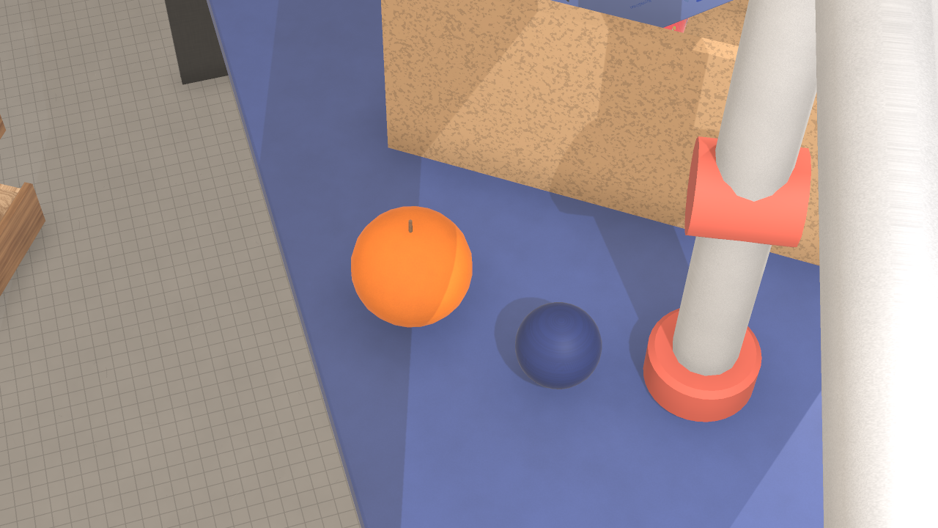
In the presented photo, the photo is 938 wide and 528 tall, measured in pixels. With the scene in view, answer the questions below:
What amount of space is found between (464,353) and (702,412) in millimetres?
163

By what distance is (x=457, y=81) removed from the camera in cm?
97.0

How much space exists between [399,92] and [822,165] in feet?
1.880

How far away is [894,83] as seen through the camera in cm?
45.2

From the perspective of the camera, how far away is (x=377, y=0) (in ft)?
3.781

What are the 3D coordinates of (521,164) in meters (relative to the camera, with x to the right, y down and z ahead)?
(0.038, -0.072, 1.014)

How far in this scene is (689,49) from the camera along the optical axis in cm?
87.6

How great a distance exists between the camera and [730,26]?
1.134 metres

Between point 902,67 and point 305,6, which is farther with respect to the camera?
point 305,6

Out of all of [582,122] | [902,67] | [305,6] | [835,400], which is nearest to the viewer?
[835,400]

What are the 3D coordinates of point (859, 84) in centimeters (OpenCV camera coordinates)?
(12.8, -5.9, 45.6)

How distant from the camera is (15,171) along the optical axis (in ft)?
6.747

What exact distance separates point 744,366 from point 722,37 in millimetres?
343

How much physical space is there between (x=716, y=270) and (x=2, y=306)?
1353 mm

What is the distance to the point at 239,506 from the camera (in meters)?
1.724

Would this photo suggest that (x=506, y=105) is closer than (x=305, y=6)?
Yes

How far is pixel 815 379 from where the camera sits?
36.54 inches
